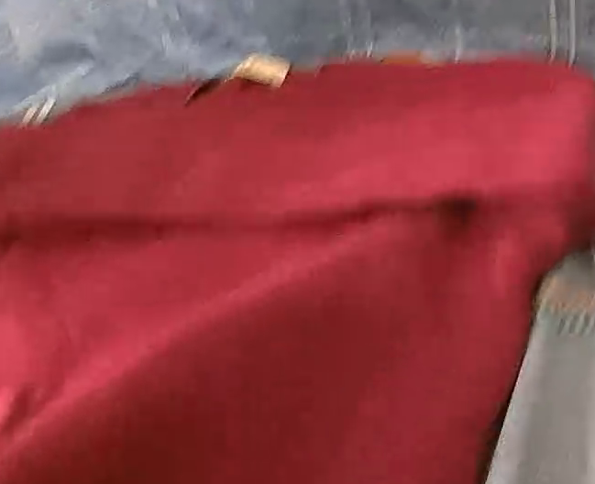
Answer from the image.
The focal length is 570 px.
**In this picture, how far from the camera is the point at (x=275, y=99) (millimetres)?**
292mm

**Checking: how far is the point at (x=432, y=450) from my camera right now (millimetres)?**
131mm

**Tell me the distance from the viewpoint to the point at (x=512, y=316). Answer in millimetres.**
154mm

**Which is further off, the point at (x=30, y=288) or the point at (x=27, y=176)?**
the point at (x=27, y=176)

